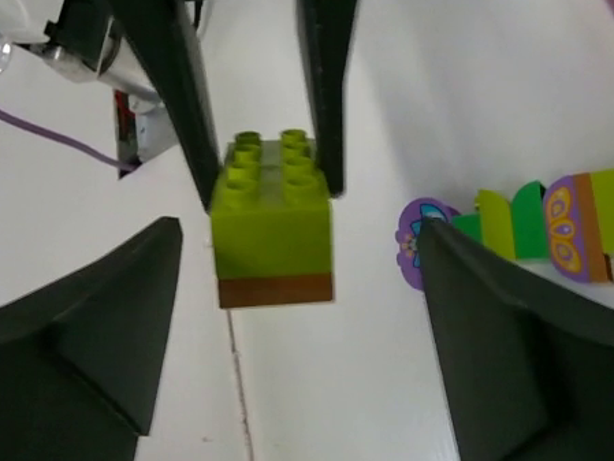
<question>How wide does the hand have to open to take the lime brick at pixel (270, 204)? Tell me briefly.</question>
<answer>Looks like 1.2 inches.</answer>
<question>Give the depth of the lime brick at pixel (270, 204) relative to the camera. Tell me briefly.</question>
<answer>The depth is 5.5 inches.</answer>
